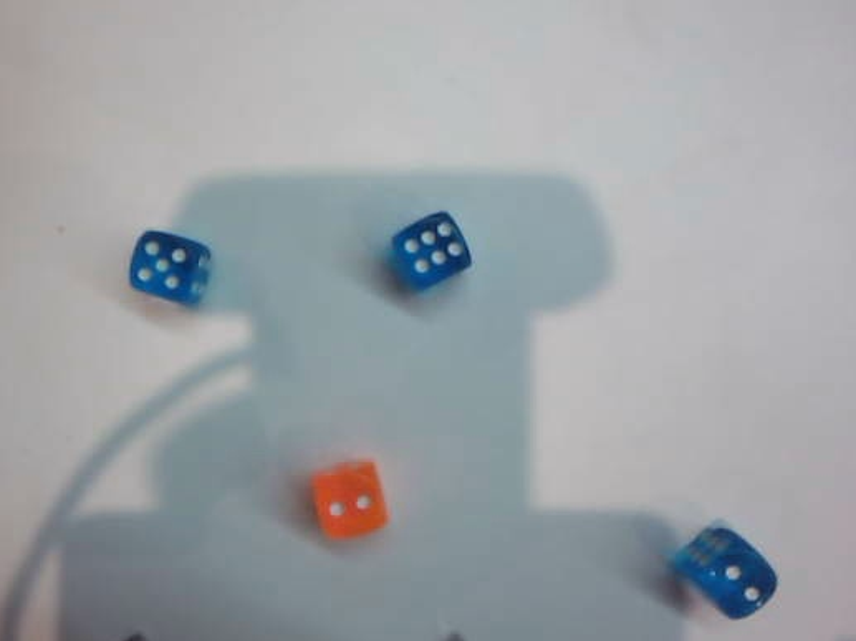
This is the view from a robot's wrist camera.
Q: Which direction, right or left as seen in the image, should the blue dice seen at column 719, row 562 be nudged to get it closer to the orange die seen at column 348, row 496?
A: Left
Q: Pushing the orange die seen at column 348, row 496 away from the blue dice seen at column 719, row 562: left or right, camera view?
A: Left
